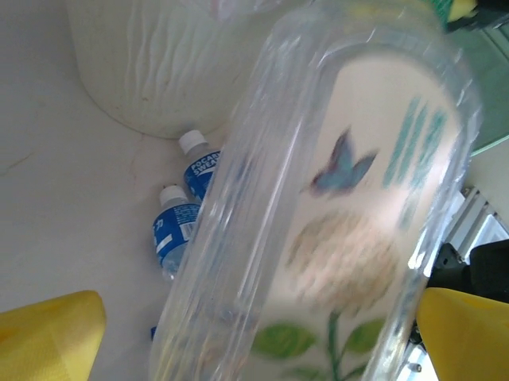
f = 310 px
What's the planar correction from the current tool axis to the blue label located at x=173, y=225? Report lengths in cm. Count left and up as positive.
(+8.2, -9.2)
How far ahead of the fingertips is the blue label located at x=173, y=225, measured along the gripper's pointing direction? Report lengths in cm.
19.0
